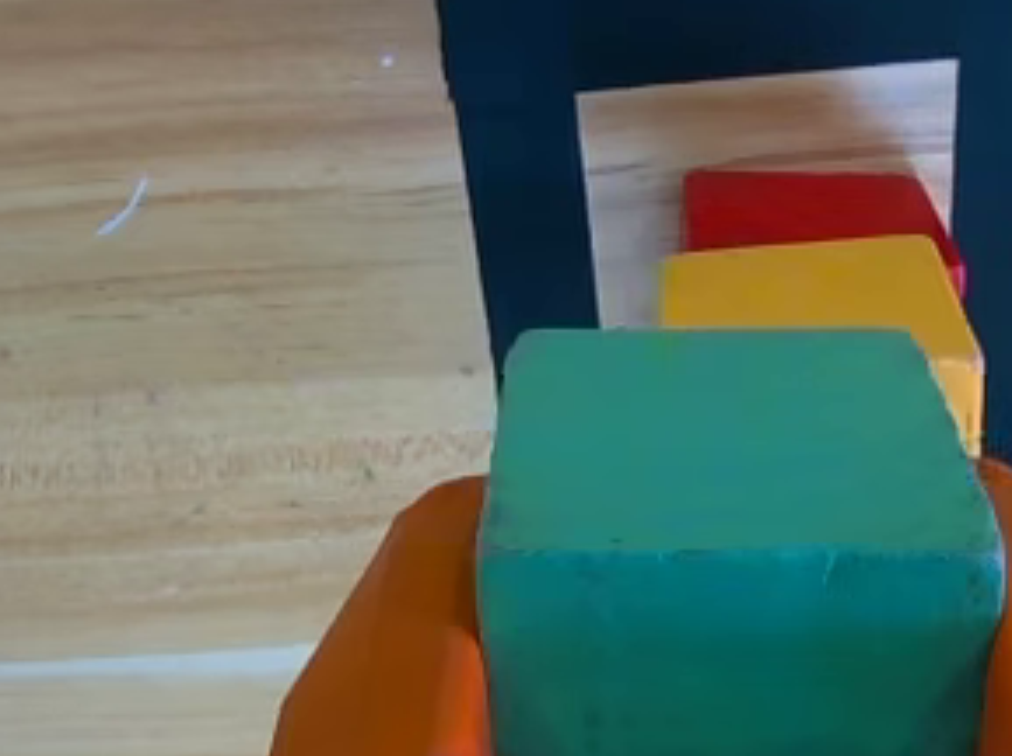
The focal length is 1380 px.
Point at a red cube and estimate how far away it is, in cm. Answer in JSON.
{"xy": [737, 204], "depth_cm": 22.1}
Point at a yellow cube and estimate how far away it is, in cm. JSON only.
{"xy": [859, 281], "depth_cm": 18.3}
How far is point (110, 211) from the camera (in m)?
0.24
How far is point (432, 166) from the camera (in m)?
0.23
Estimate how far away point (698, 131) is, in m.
0.23
